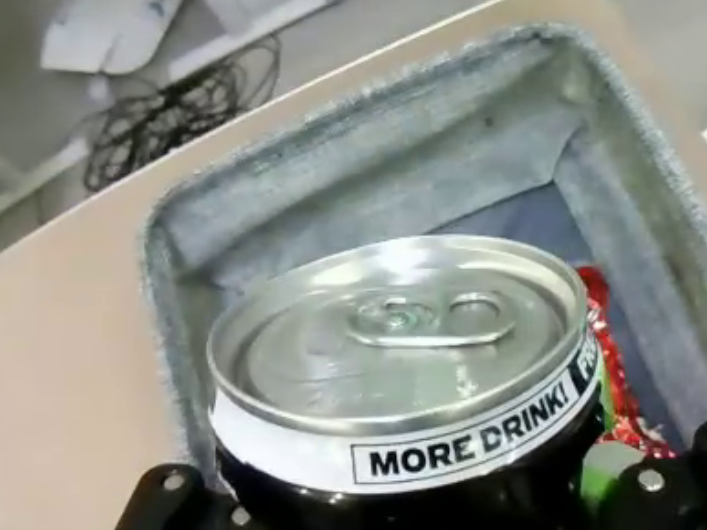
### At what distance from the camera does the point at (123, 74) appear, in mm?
That's 1614 millimeters.

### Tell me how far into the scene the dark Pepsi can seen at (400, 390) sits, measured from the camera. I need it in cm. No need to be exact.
10 centimeters or so.

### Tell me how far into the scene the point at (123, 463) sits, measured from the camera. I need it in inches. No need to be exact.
14 inches or so.

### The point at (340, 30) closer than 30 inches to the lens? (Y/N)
N

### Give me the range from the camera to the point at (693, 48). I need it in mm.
Close to 1198 millimeters.

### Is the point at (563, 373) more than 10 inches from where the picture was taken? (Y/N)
N

